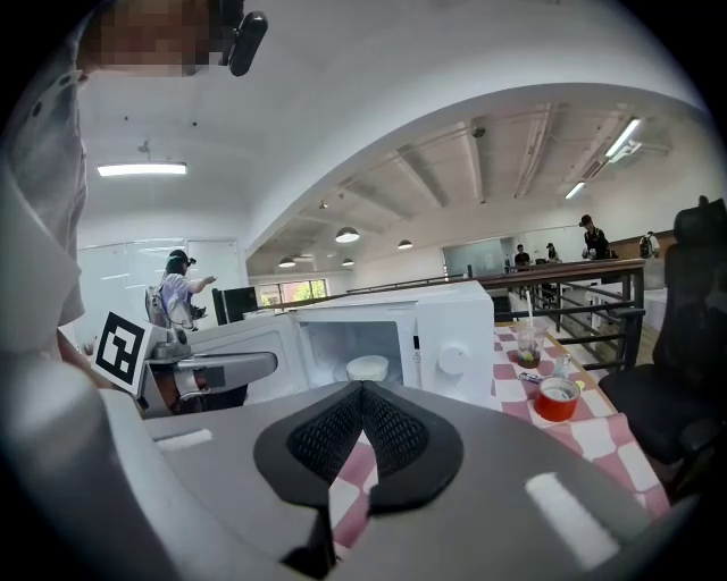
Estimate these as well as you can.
Please tell me whether pixel (293,312) or pixel (426,207) is farther from the camera.

Pixel (426,207)

Which is closer to the camera if you compare pixel (351,196) and pixel (449,213)?

Pixel (351,196)

what is distance of pixel (255,400) to the camera
Roughly is fine.

0.3 m

